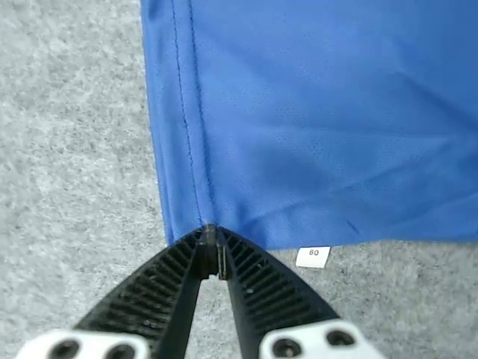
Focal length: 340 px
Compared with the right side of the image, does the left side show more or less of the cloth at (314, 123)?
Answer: less
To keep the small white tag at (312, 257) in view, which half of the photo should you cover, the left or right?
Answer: left
